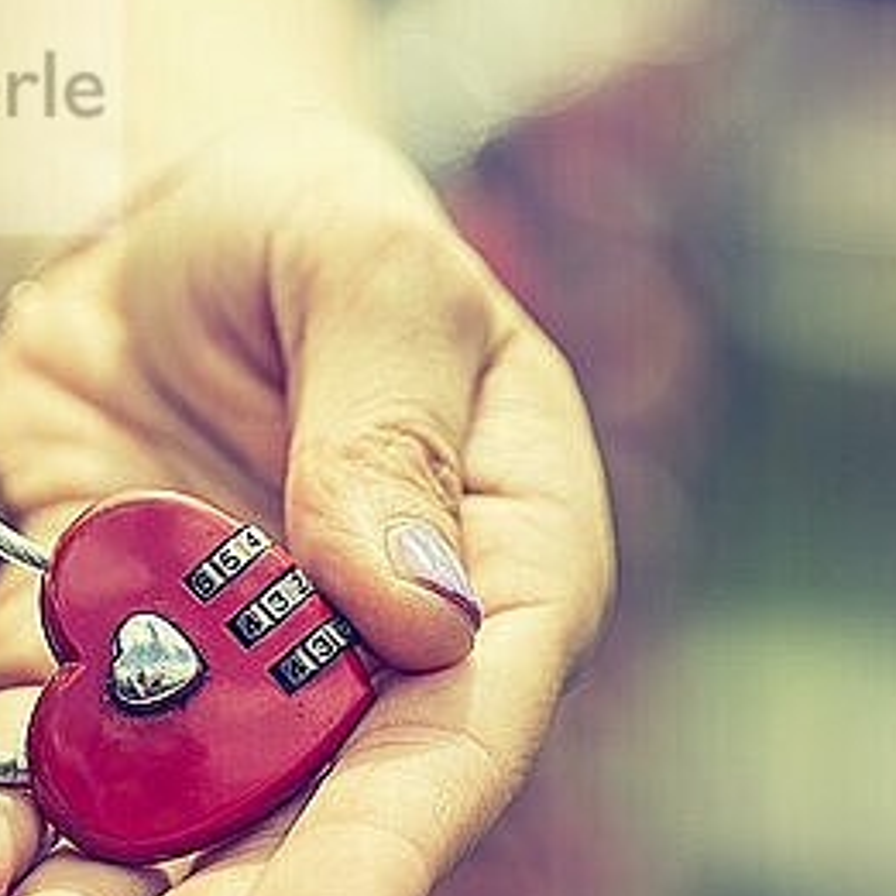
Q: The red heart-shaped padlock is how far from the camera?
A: 43.1 centimetres
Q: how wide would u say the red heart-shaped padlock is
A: 4.0 centimetres
